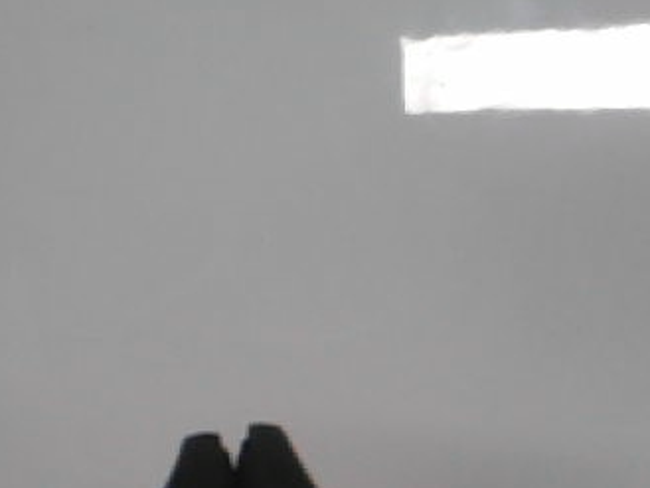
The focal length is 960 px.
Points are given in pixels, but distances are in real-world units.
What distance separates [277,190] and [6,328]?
10.5cm

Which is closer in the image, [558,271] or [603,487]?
[603,487]

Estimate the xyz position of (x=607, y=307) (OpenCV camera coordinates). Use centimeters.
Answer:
(7.9, 1.8, 28.3)

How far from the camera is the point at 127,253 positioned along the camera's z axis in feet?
1.061

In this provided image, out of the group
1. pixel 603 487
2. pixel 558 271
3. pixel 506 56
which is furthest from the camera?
pixel 506 56

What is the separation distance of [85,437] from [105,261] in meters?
0.059

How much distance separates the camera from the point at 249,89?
33.2cm

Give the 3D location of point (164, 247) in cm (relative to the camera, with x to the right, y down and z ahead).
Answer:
(-5.4, 0.1, 32.1)

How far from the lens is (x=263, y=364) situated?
30.1 centimetres

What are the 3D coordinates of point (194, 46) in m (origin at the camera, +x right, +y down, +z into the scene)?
(-0.047, -0.071, 0.343)

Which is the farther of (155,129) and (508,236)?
(155,129)

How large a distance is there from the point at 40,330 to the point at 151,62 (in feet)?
0.341

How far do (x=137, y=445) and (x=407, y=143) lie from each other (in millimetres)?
129

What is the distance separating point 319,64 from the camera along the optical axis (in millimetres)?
328

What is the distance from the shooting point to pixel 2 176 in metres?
0.345

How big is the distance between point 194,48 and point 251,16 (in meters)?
0.023

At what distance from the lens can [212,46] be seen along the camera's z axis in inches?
13.43

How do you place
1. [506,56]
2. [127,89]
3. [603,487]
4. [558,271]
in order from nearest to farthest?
[603,487] < [558,271] < [506,56] < [127,89]

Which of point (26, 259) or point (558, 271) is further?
point (26, 259)

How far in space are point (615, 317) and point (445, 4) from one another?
115 millimetres

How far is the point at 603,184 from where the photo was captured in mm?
294

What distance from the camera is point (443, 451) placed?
28.0 centimetres

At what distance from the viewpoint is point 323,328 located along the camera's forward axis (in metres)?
0.300
